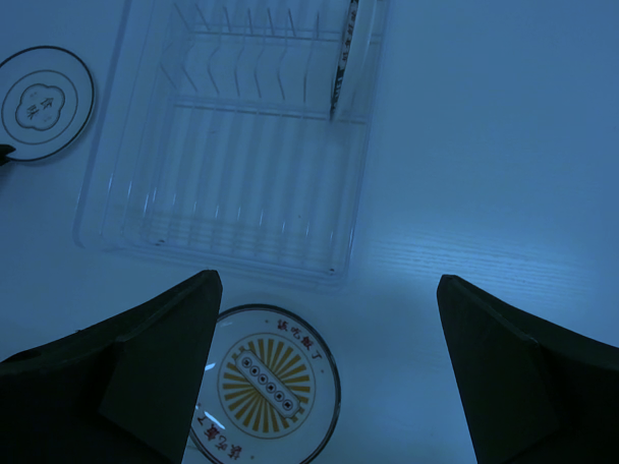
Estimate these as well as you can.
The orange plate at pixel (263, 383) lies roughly 15.1 inches from the fingertips.
